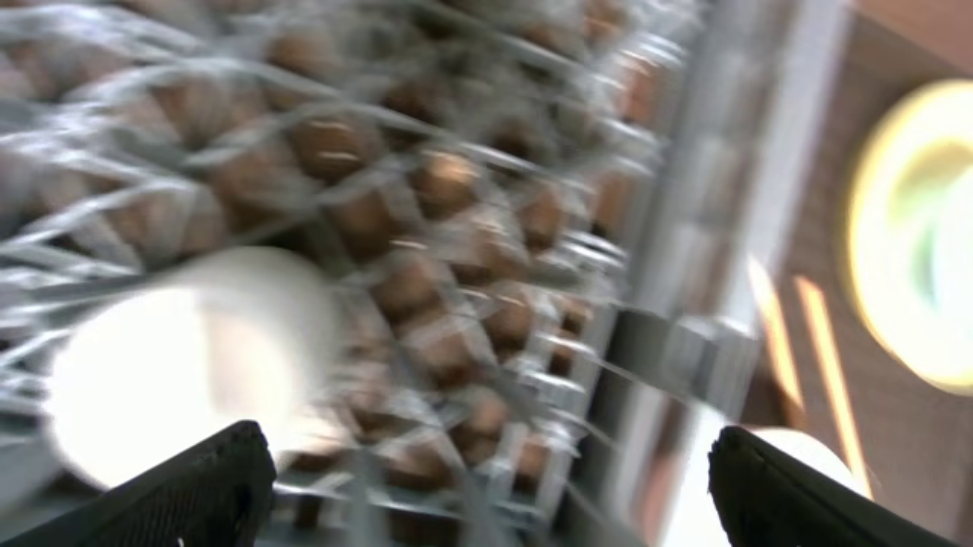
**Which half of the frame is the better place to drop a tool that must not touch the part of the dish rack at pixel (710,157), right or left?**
left

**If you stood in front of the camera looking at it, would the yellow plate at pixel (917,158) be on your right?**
no

